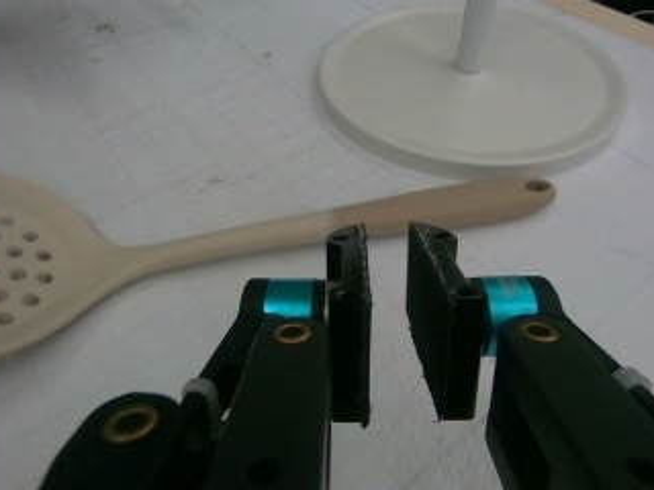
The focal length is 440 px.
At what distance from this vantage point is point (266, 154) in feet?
0.89

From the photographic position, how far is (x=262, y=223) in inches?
8.71

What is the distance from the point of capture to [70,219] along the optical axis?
0.788 feet

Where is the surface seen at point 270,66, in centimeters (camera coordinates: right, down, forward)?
(-4.3, -13.6, 33.9)

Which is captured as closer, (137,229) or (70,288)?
(70,288)

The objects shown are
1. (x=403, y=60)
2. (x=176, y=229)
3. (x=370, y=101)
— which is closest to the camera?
(x=176, y=229)

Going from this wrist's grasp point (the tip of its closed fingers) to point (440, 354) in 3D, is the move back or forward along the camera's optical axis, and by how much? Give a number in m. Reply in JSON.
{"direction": "back", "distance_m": 0.028}

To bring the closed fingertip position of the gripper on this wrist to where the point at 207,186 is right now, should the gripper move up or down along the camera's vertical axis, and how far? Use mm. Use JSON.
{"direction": "up", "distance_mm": 42}

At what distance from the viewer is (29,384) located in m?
0.18

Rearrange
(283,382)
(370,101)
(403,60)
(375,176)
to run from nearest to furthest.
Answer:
1. (283,382)
2. (375,176)
3. (370,101)
4. (403,60)

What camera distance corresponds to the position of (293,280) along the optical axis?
92mm

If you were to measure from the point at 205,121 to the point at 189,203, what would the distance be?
0.254 ft

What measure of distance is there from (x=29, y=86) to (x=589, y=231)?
386 millimetres

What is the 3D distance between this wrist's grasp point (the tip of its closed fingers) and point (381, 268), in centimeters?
10.1

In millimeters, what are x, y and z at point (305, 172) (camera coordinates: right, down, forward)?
(-12, -42, 259)

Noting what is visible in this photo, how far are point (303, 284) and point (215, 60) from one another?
12.19 inches

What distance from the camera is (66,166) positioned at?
27.0 cm

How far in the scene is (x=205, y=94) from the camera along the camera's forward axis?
316mm

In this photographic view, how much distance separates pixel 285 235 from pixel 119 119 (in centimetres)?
16.6

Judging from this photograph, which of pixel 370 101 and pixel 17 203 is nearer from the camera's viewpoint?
pixel 17 203

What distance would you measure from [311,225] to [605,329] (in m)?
0.14

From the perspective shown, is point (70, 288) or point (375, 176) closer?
point (70, 288)

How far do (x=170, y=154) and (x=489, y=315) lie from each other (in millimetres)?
242

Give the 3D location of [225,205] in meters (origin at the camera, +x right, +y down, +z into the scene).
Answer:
(-0.055, -0.022, 0.244)

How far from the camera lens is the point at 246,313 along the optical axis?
3.41 inches

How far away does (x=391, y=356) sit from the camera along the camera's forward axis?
0.598 feet

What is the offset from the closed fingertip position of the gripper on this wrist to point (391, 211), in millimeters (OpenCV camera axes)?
(20, -25, 110)
